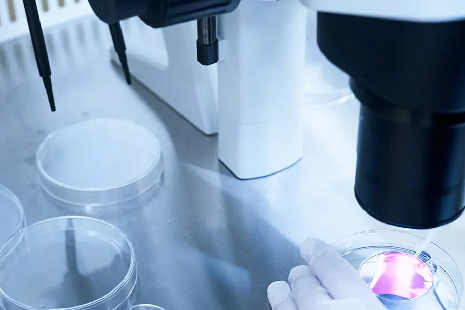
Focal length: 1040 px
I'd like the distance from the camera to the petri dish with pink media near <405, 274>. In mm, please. ~645 mm
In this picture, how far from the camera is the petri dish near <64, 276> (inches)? ~25.3 in
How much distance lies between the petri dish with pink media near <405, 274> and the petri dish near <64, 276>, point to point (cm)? ~21.1 cm
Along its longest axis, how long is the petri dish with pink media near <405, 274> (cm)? ~8.1 cm
